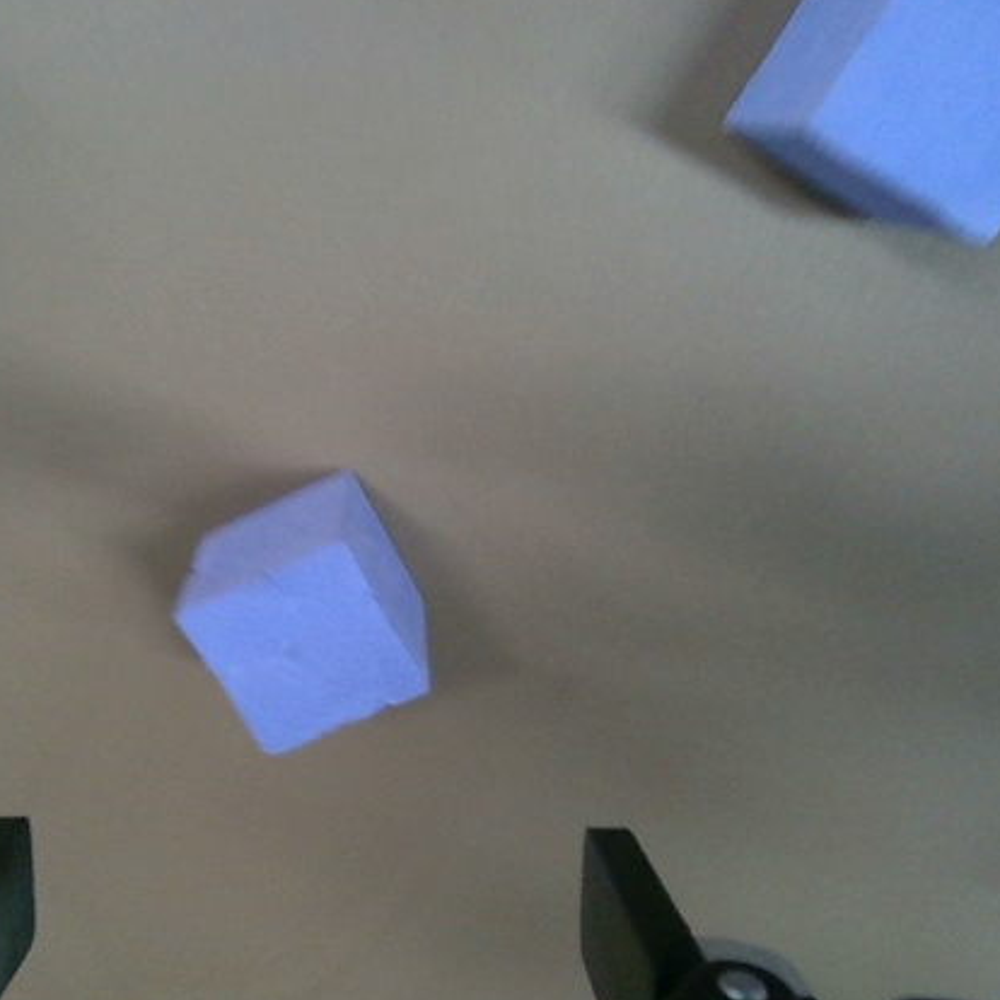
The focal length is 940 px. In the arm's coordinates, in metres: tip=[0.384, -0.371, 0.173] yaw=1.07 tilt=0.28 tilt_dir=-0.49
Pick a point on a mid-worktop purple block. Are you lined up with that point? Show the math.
Mid-worktop purple block: at (931, 73)
Going straight down, the gripper lands at: (329, 588)
Offset right in the image ≈ 0.147 m
Offset up in the image ≈ 0.133 m
Image right, in the arm's axes = (cos(yaw), sin(yaw)) = (cos(1.07), sin(1.07)) = (0.480, 0.877)
Image up, in the arm's axes = (-sin(yaw), cos(yaw)) = (-0.877, 0.480)
Move = offset right * image right + offset up * image up = 0.147 * (0.480, 0.877) + 0.133 * (-0.877, 0.480) = (-0.046, 0.193) m
Goal = tip + move = (0.384, -0.371) + (-0.046, 0.193) = (0.338, -0.178) m
Distance to move = sqrt((-0.046)^2 + 0.193^2) = 0.198 m
Lined up (within 0.02 m)? 0.198 >= 0.02, so no
